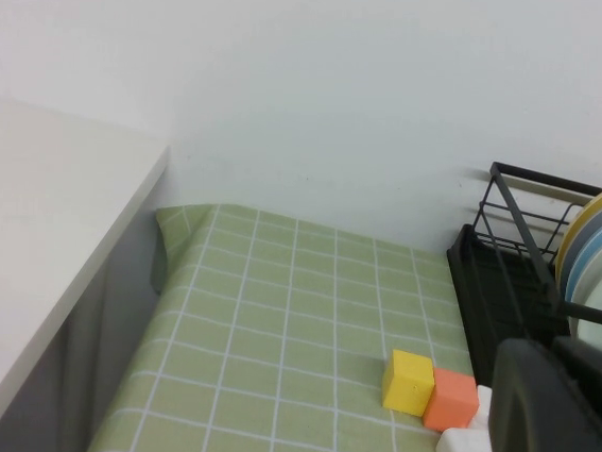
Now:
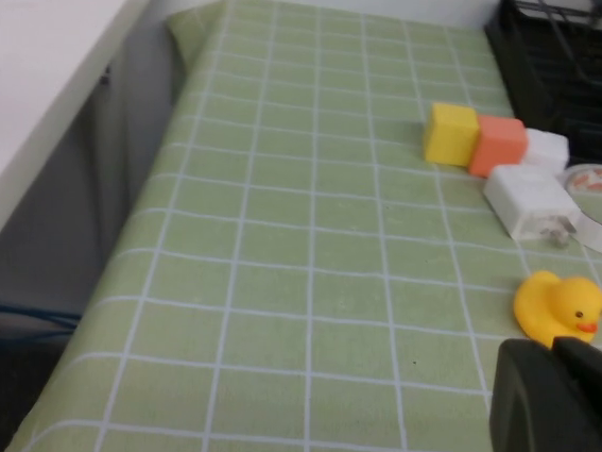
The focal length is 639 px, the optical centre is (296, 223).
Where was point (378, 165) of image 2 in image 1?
[338, 409]
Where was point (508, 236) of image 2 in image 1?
out of view
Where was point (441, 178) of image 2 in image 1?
[396, 429]
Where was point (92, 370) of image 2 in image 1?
out of view
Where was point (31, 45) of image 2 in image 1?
[23, 263]
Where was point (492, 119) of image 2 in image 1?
[446, 375]
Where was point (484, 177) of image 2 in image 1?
[437, 432]
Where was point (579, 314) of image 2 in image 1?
out of view
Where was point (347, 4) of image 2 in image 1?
[323, 220]
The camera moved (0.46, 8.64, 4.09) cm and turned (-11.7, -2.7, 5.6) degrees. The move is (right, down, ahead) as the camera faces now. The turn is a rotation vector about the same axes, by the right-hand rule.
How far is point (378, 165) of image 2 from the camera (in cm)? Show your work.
Match in image 1: (338, 409)
Lens distortion: small
Corrected for the turn = (338, 409) rotated by (11.7, 2.7, -5.6) degrees = (377, 268)
Shift in y = 268 - 165 = 103 px
Pixels from centre = 268 - 223 = 45 px
Depth = (focal length * move down - pixels from centre * move ahead) / shift = (639 * 8.64 - 45 * 4.09) / 103 = (5520.96 - 184.05) / 103 = 5336.91 / 103 = 51.8 cm
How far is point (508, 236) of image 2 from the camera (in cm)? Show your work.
Match in image 1: out of view, so can't triangulate
Depth by eye ≈ 46.7 cm
